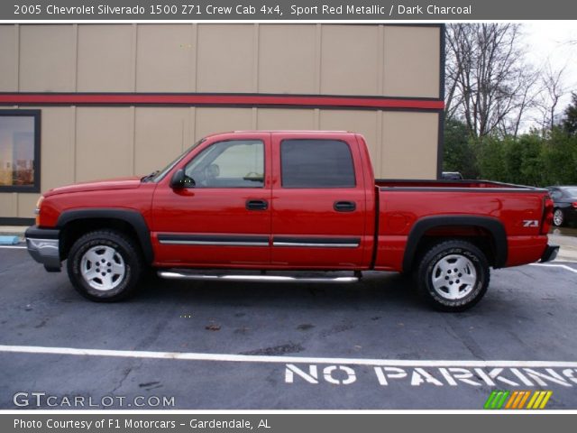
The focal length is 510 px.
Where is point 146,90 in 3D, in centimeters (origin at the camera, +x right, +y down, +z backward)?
(-306, -271, -1091)

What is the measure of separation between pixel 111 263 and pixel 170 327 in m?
1.10

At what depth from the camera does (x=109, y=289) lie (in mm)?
5547

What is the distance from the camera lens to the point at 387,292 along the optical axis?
20.7ft

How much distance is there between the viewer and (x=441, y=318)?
5.34 metres

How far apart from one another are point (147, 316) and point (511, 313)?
3.98 meters

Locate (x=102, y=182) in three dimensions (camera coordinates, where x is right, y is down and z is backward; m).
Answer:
(-2.10, -0.38, -5.72)

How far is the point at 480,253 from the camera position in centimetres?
533

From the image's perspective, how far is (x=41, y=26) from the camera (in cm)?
1102

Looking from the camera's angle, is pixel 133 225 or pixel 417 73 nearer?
pixel 133 225

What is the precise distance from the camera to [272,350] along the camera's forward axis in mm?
4422

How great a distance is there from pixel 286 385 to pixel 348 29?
887 centimetres

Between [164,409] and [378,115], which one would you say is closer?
[164,409]

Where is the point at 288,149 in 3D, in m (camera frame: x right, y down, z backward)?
(0.00, -0.72, -5.46)

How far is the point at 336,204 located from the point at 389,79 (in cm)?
646

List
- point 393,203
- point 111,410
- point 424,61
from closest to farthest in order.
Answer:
1. point 111,410
2. point 393,203
3. point 424,61

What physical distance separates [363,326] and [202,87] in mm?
7438

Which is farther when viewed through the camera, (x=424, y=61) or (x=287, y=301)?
(x=424, y=61)

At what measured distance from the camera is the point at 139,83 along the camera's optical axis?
10.9 meters

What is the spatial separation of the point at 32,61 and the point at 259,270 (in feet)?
28.1

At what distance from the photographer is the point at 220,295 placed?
6043 mm

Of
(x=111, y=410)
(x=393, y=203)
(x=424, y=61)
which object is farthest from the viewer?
(x=424, y=61)

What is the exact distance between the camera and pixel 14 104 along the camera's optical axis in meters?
11.2
